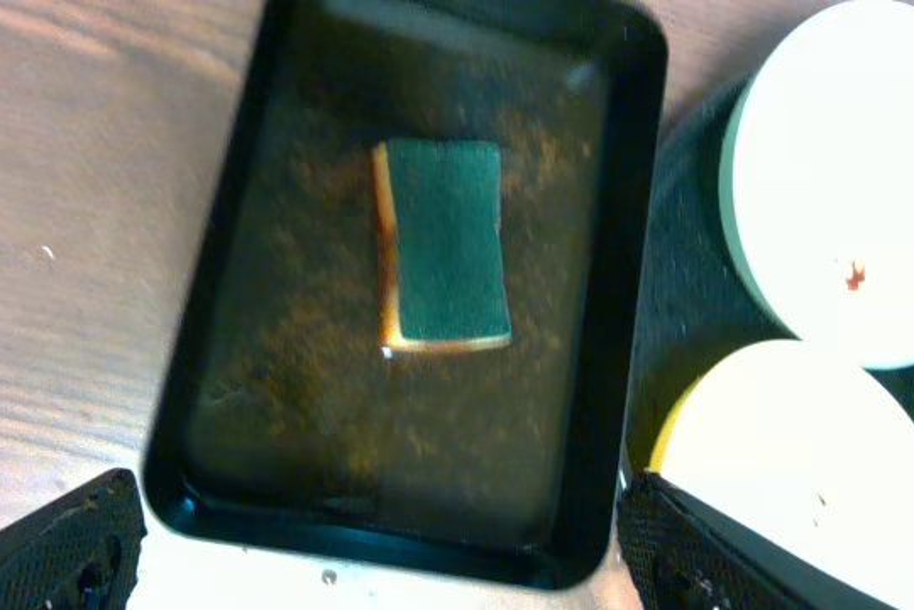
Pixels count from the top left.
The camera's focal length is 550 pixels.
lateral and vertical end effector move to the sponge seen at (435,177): Right 0.024 metres and up 0.017 metres.
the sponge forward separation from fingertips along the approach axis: 0.170 metres.
